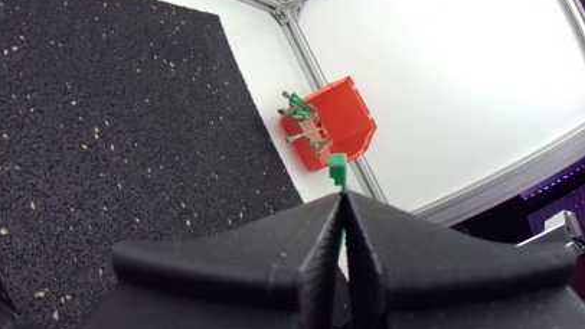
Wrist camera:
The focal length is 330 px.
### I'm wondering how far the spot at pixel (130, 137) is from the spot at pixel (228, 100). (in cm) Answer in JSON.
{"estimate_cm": 20.9}

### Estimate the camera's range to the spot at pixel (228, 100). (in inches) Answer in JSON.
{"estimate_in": 19.4}

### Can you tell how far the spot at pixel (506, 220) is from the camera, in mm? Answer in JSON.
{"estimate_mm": 1713}

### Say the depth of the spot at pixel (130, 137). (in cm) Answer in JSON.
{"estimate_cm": 31.1}

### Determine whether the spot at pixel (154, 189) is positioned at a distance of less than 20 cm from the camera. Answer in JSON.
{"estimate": false}

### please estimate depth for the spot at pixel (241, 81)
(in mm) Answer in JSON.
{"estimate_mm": 546}

